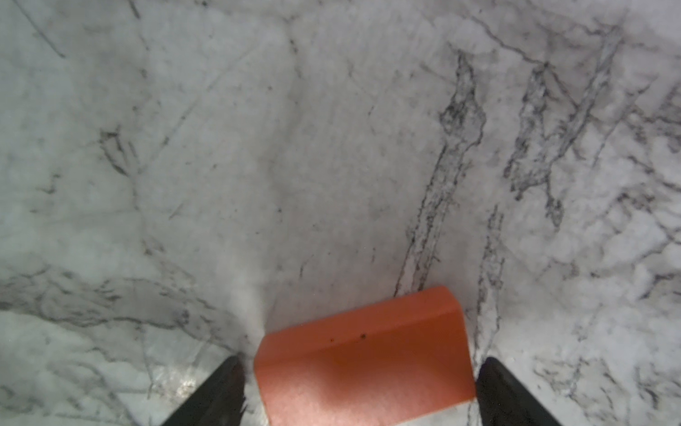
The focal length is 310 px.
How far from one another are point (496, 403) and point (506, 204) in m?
0.054

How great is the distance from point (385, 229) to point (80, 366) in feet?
0.332

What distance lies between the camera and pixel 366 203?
0.094 m

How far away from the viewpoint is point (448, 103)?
0.293ft

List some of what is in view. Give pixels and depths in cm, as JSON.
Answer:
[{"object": "orange slab", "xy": [364, 370], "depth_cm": 8.9}]

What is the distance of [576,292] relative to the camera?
0.102 metres

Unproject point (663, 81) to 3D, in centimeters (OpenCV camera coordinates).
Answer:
(10.4, -4.0, 9.0)

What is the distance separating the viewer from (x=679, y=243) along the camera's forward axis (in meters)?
0.100

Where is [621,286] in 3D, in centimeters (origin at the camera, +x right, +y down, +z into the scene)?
(9.9, 2.4, 10.2)

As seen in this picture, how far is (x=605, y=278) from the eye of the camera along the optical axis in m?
0.101

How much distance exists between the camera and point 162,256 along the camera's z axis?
9.5cm

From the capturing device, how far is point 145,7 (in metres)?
0.083

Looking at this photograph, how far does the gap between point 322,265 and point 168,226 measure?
0.153ft

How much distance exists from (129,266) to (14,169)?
3.8 centimetres

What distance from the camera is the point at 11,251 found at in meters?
0.094
